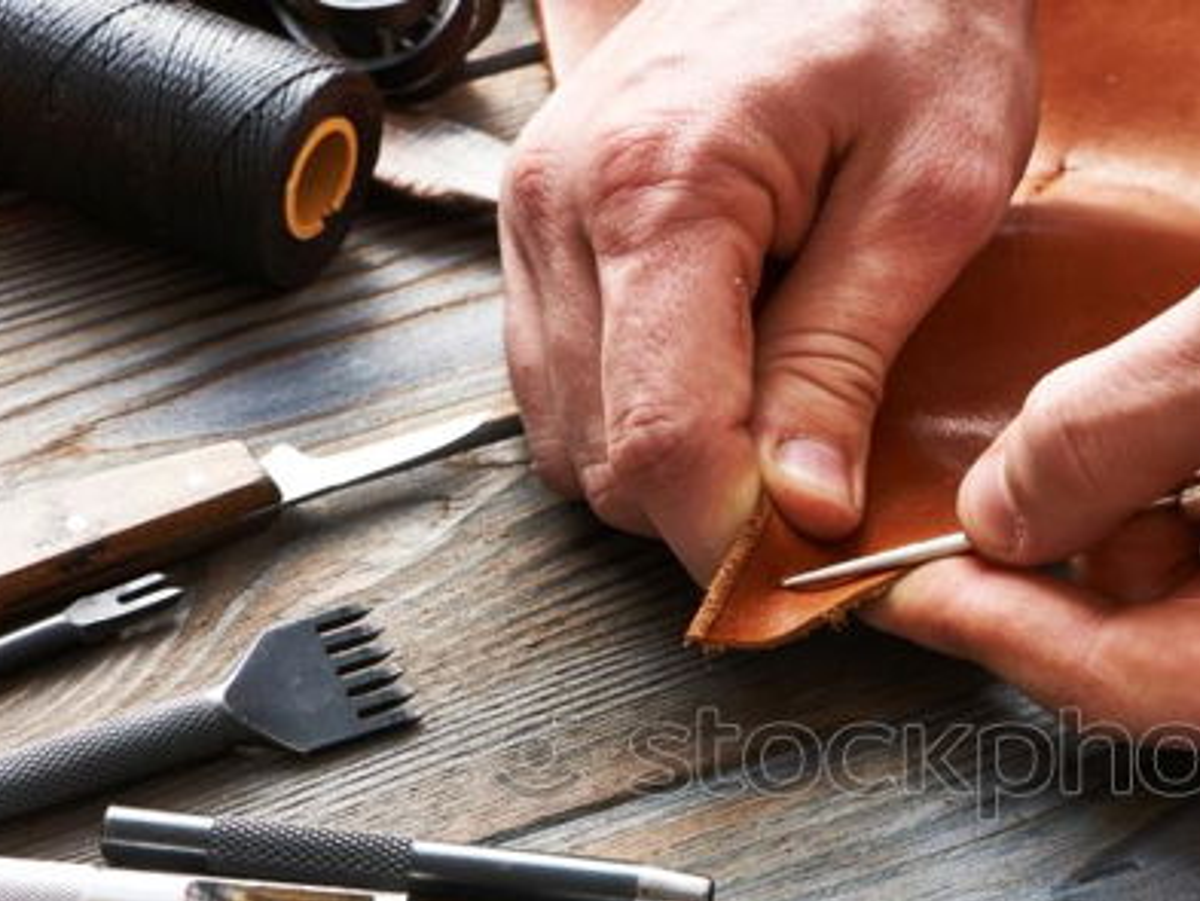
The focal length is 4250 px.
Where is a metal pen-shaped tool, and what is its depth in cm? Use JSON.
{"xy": [398, 862], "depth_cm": 61.5}
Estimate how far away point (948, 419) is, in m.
0.68
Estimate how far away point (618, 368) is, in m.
0.65
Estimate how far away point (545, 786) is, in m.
0.64
